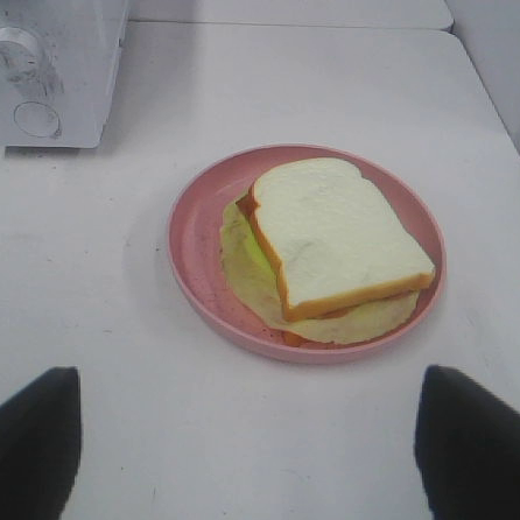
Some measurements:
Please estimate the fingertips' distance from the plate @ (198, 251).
33.8 centimetres
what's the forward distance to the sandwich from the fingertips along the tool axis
28.5 centimetres
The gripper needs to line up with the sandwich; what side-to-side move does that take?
Right 6.3 centimetres
